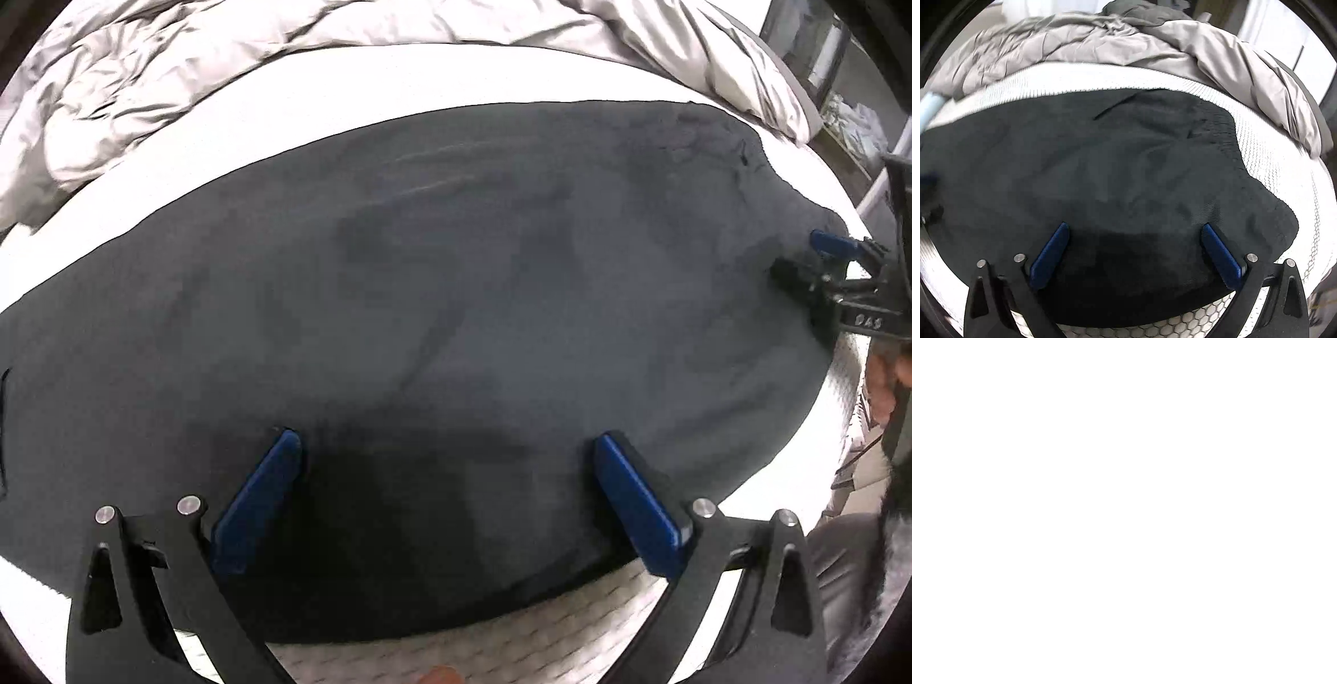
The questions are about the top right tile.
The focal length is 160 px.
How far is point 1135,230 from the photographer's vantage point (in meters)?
0.11

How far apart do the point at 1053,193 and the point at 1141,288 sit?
101 millimetres

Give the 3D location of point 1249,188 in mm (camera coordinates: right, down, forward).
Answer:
(124, 13, 136)

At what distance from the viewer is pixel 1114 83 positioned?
27.5 cm

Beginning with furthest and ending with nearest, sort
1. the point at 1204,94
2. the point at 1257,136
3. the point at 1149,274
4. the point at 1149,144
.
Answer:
the point at 1204,94, the point at 1257,136, the point at 1149,144, the point at 1149,274

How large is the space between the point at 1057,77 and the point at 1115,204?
336 millimetres

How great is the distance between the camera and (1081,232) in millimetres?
108

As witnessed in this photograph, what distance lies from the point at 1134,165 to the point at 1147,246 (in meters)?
0.07

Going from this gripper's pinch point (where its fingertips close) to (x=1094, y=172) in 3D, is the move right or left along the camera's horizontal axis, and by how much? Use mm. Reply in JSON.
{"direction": "left", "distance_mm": 35}

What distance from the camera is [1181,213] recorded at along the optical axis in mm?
121

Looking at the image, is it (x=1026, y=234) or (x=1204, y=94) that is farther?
(x=1204, y=94)

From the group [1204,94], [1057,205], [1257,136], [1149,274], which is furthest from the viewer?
[1204,94]

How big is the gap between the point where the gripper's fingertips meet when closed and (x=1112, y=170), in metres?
0.05

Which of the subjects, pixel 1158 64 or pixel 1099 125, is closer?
pixel 1099 125

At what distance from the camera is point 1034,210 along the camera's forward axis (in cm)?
11.3

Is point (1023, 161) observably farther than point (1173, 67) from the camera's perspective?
No

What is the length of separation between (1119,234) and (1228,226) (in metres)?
0.09

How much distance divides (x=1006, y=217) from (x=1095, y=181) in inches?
3.51

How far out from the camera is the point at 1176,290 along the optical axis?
0.272ft

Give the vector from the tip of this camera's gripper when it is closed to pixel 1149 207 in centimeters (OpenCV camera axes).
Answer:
(1.2, -1.2, -0.6)

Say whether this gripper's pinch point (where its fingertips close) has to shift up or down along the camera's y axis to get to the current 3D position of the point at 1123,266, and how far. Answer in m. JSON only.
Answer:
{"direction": "down", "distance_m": 0.024}

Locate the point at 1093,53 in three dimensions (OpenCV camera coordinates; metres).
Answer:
(-0.113, -0.357, 0.350)

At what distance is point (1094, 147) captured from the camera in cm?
15.7

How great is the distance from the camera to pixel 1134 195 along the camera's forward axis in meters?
0.13

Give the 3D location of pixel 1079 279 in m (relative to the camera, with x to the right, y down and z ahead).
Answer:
(-0.035, 0.069, 0.085)

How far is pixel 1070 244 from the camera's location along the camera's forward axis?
10.1 centimetres

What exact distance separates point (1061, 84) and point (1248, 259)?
0.37 metres
